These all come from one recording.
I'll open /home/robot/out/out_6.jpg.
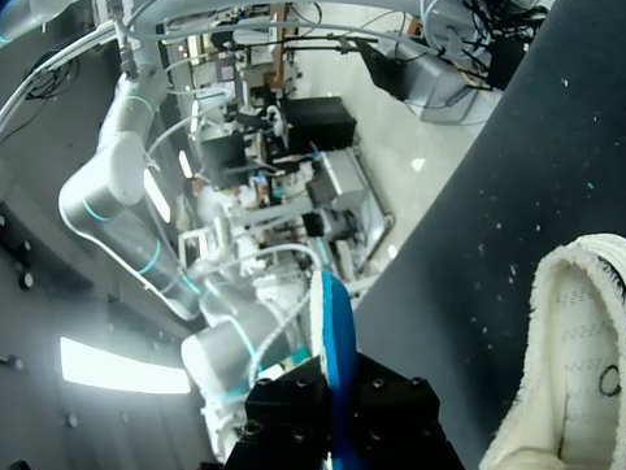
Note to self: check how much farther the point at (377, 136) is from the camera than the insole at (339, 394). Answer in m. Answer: 1.689 meters
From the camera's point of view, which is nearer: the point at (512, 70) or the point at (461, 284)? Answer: the point at (461, 284)
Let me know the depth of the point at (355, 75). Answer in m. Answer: 1.856 meters
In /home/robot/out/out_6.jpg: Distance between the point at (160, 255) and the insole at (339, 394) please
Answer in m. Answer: 0.587 meters
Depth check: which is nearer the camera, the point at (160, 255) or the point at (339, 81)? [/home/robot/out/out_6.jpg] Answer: the point at (160, 255)
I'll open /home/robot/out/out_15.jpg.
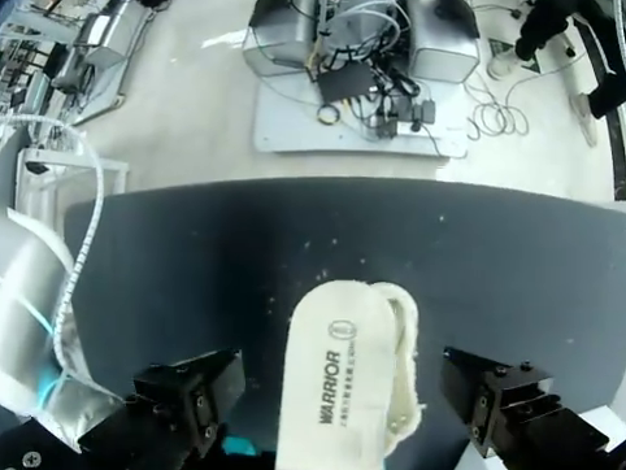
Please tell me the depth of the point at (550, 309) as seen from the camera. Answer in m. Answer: 0.260 meters
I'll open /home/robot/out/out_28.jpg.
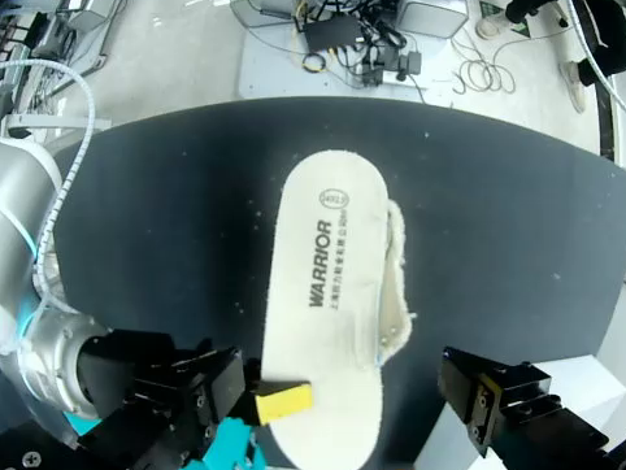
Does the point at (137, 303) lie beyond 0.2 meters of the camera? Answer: yes
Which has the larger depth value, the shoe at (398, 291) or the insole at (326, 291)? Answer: the shoe
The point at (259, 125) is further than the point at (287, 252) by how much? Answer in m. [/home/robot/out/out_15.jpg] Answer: 0.673 meters
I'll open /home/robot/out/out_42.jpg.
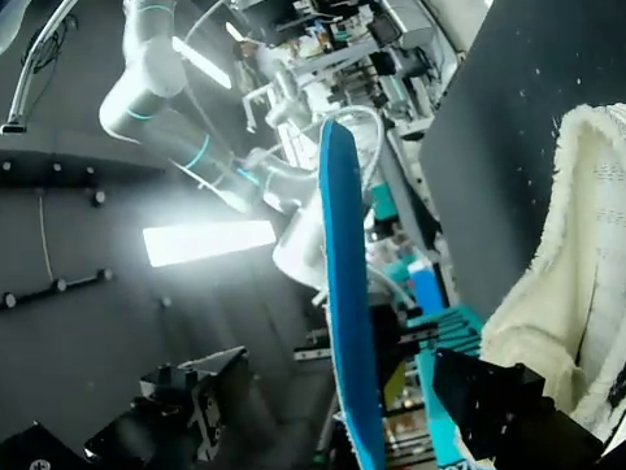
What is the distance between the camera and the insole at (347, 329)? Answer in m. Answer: 0.100 meters
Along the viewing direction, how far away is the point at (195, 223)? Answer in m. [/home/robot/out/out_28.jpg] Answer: 0.337 meters
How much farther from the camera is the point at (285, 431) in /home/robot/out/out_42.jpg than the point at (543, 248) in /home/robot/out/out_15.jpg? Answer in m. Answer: 2.783 meters
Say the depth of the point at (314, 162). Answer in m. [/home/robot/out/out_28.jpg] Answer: 0.163 meters
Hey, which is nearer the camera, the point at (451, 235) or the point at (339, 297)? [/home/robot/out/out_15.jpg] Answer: the point at (339, 297)
